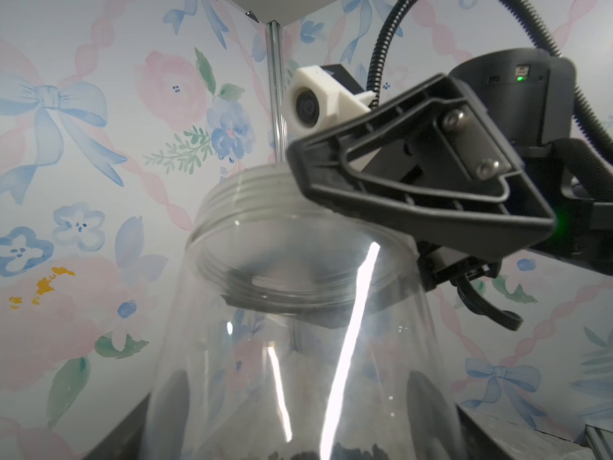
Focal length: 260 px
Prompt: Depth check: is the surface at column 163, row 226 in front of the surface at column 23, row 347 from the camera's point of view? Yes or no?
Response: no

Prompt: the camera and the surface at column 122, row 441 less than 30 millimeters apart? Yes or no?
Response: no

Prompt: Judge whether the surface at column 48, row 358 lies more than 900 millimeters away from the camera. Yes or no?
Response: no

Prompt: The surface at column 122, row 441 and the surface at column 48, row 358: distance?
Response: 467 millimeters

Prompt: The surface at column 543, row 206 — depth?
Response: 75 millimeters

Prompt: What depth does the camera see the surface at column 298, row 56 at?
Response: 722 millimeters

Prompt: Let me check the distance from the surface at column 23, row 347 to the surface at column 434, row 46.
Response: 869 millimeters

